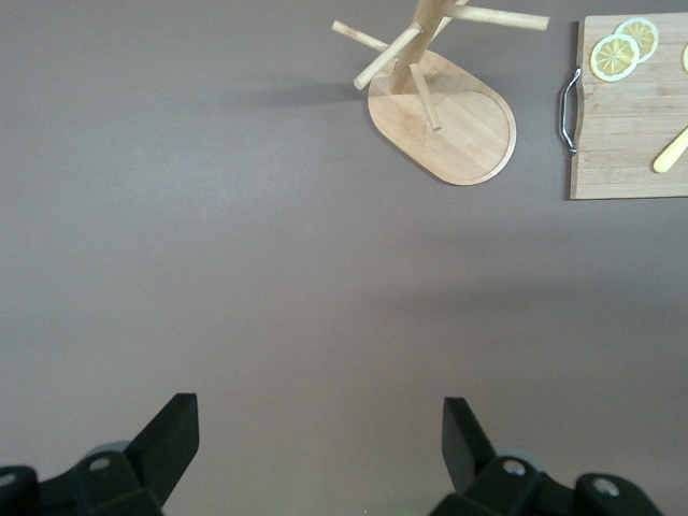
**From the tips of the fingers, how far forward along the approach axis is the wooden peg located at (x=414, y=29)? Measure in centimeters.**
20.3 centimeters

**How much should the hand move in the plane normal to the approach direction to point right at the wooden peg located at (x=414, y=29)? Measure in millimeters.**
right by 66 millimeters; up by 240 millimeters

